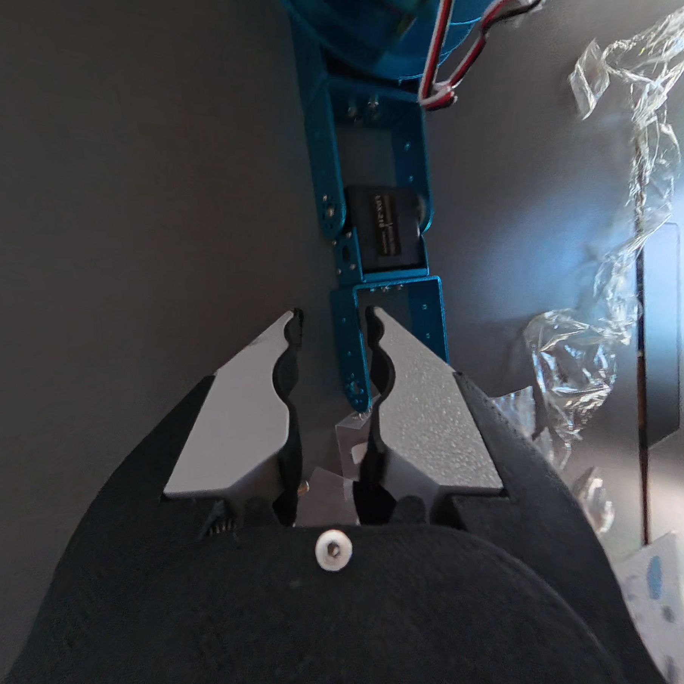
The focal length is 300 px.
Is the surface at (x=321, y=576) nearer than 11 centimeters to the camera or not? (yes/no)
Yes
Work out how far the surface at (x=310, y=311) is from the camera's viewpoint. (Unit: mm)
~159 millimeters
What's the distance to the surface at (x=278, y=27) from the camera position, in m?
~0.144 meters
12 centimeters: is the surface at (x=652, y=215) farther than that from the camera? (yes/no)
Yes
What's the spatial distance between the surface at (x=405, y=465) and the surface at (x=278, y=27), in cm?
~20.0 centimeters
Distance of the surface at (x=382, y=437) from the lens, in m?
~0.074 meters
